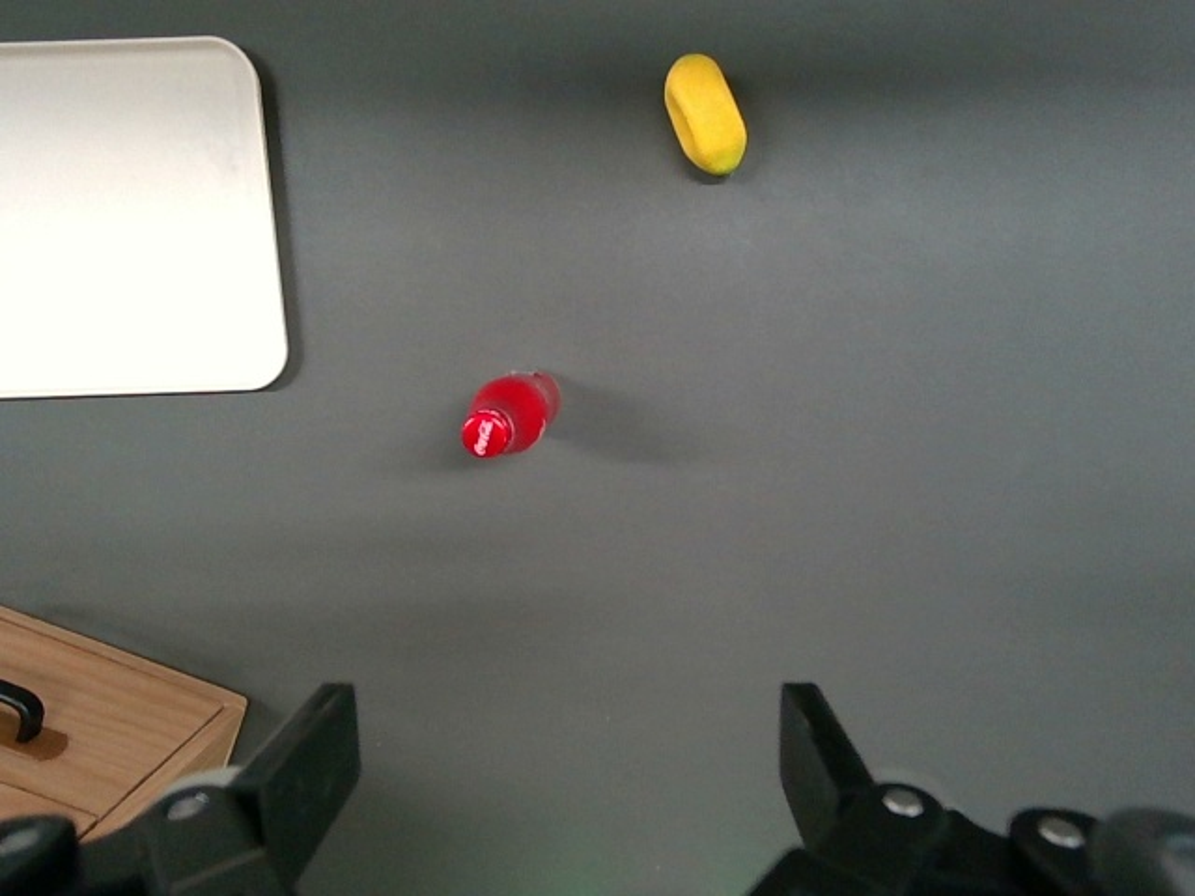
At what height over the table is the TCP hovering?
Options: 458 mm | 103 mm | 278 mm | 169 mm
458 mm
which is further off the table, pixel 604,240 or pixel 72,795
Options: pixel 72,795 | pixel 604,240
pixel 72,795
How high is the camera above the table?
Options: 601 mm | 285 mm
601 mm
